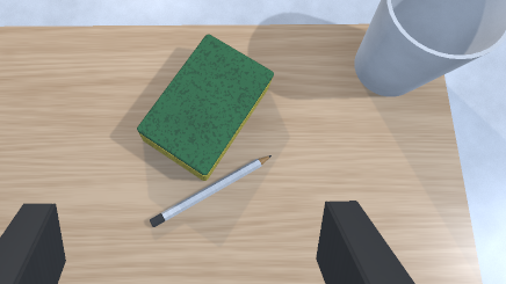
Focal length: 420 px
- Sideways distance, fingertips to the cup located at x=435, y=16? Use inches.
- Right by 8.4 inches
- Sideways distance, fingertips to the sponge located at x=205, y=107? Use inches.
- Right by 0.5 inches
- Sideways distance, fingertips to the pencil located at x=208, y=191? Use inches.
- Right by 0.6 inches
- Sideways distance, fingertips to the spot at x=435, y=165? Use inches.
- Right by 8.6 inches
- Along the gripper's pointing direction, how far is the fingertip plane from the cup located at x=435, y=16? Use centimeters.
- About 26.6 centimeters
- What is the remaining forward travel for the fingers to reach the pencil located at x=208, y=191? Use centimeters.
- About 20.4 centimeters
